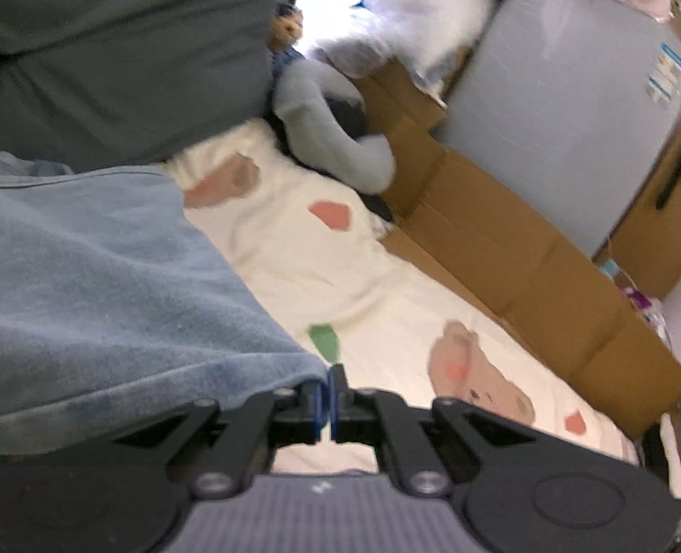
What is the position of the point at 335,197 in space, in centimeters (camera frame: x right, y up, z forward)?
(-0.8, 11.6, 53.2)

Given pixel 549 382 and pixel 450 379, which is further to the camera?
pixel 549 382

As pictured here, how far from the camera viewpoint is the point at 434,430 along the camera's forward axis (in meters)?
0.082

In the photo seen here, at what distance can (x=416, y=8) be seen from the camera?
0.552 m

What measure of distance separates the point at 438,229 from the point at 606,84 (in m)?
0.479

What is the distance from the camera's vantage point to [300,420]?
0.090 meters

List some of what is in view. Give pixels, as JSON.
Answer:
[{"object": "blue garment", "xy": [79, 287]}]

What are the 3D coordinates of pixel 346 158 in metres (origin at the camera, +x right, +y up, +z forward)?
(0.010, 0.185, 0.550)

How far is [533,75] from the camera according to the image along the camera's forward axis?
0.545 m

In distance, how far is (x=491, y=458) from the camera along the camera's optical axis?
2.38 inches

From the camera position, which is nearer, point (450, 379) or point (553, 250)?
point (450, 379)

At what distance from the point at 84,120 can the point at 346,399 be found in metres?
0.434

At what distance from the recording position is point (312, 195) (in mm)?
509

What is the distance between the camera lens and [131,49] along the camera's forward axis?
1.066 feet

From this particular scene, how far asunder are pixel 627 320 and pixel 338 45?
0.776 m

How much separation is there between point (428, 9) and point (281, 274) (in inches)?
23.05

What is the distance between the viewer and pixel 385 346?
369mm
